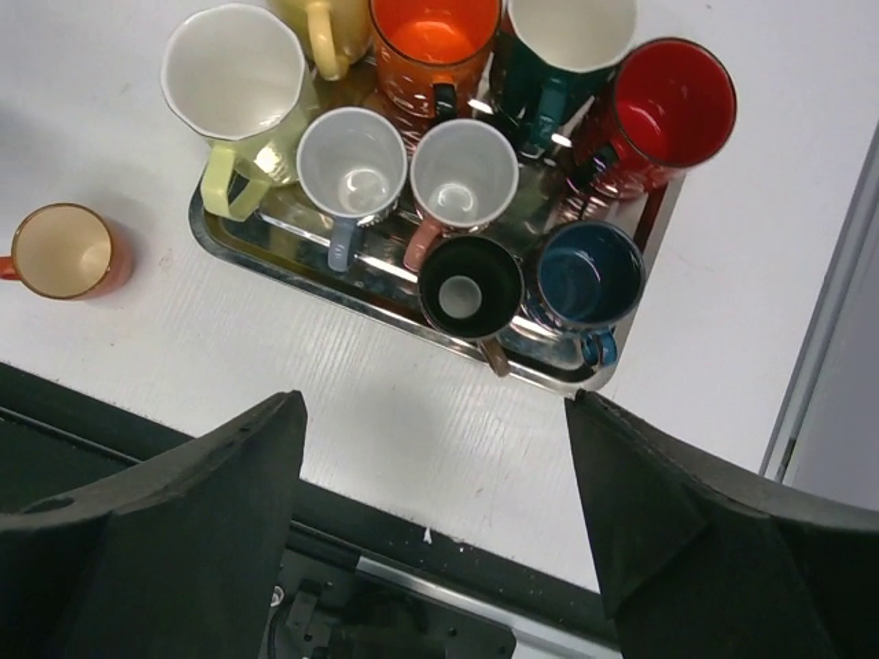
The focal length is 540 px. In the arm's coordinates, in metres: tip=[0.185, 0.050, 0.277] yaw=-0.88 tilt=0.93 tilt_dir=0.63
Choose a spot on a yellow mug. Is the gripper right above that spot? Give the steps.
Yellow mug: at (331, 28)
Going straight down, the gripper lands at: (414, 376)
Gap right in the picture ≈ -0.056 m
Gap up in the picture ≈ 0.233 m
Picture right, in the arm's axes = (cos(yaw), sin(yaw)) = (cos(-0.88), sin(-0.88)) = (0.637, -0.771)
Picture up, in the arm's axes = (-sin(yaw), cos(yaw)) = (0.771, 0.637)
Move = gap right · picture right + gap up · picture up = -0.056 · (0.637, -0.771) + 0.233 · (0.771, 0.637) = (0.144, 0.192) m
Target = tip + move = (0.185, 0.050) + (0.144, 0.192) = (0.329, 0.242) m
Length of the move = √(0.144² + 0.192²) = 0.240 m
Lined up (within 0.02 m)? 0.240 ≥ 0.02, so no
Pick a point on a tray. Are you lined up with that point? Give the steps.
Tray: at (282, 243)
Going straight down, the gripper lands at: (414, 376)
Gap right in the picture ≈ -0.100 m
Gap up in the picture ≈ 0.101 m
Picture right, in the arm's axes = (cos(yaw), sin(yaw)) = (cos(-0.88), sin(-0.88)) = (0.637, -0.771)
Picture up, in the arm's axes = (-sin(yaw), cos(yaw)) = (0.771, 0.637)
Move = gap right · picture right + gap up · picture up = -0.100 · (0.637, -0.771) + 0.101 · (0.771, 0.637) = (0.014, 0.141) m
Target = tip + move = (0.185, 0.050) + (0.014, 0.141) = (0.199, 0.191) m
Length of the move = √(0.014² + 0.141²) = 0.142 m
Lined up (within 0.02 m)? 0.142 ≥ 0.02, so no
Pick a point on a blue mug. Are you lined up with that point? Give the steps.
Blue mug: at (584, 275)
Going straight down, the gripper lands at: (414, 376)
Gap right in the picture ≈ 0.133 m
Gap up in the picture ≈ 0.077 m
Picture right, in the arm's axes = (cos(yaw), sin(yaw)) = (cos(-0.88), sin(-0.88)) = (0.637, -0.771)
Picture up, in the arm's axes = (-sin(yaw), cos(yaw)) = (0.771, 0.637)
Move = gap right · picture right + gap up · picture up = 0.133 · (0.637, -0.771) + 0.077 · (0.771, 0.637) = (0.144, -0.053) m
Target = tip + move = (0.185, 0.050) + (0.144, -0.053) = (0.329, -0.003) m
Length of the move = √(0.144² + (-0.053)²) = 0.153 m
Lined up (within 0.02 m)? 0.153 ≥ 0.02, so no
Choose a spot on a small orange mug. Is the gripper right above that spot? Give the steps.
Small orange mug: at (434, 44)
Going straight down, the gripper lands at: (414, 376)
Gap right in the picture ≈ 0.017 m
Gap up in the picture ≈ 0.261 m
Picture right, in the arm's axes = (cos(yaw), sin(yaw)) = (cos(-0.88), sin(-0.88)) = (0.637, -0.771)
Picture up, in the arm's axes = (-sin(yaw), cos(yaw)) = (0.771, 0.637)
Move = gap right · picture right + gap up · picture up = 0.017 · (0.637, -0.771) + 0.261 · (0.771, 0.637) = (0.212, 0.153) m
Target = tip + move = (0.185, 0.050) + (0.212, 0.153) = (0.397, 0.203) m
Length of the move = √(0.212² + 0.153²) = 0.261 m
Lined up (within 0.02 m)? 0.261 ≥ 0.02, so no
